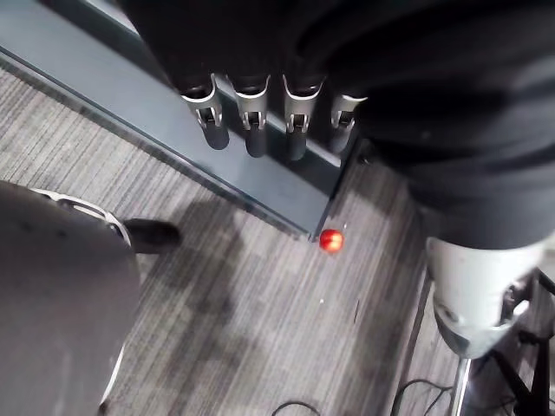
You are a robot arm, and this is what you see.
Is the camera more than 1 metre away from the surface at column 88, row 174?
no
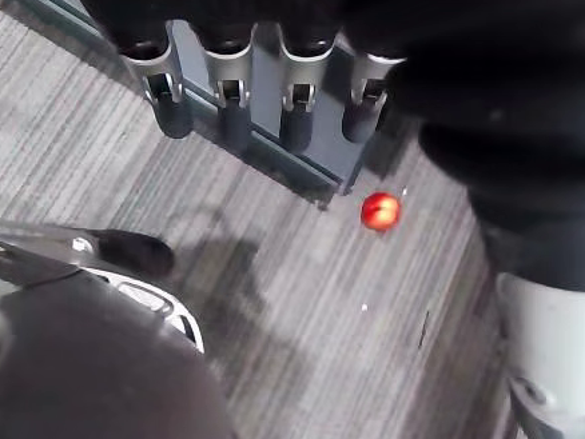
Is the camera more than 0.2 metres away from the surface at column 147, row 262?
yes
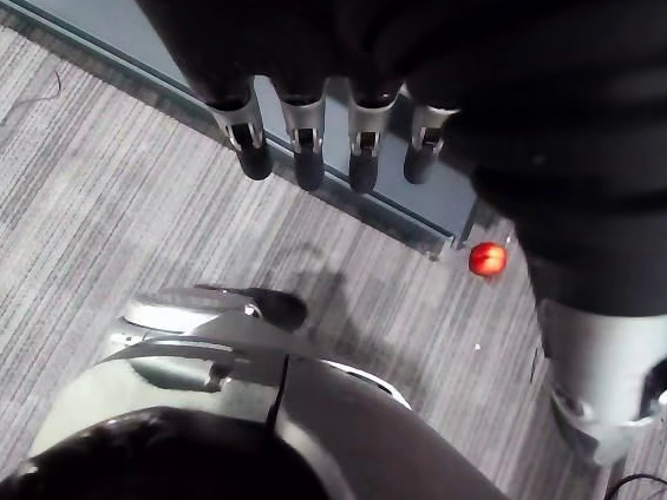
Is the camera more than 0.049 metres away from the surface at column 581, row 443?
yes
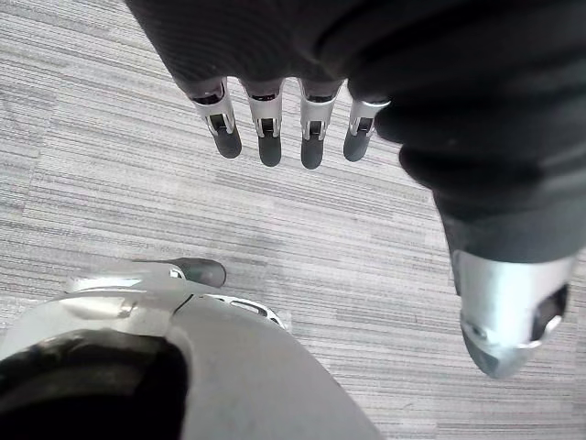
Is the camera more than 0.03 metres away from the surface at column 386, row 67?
yes
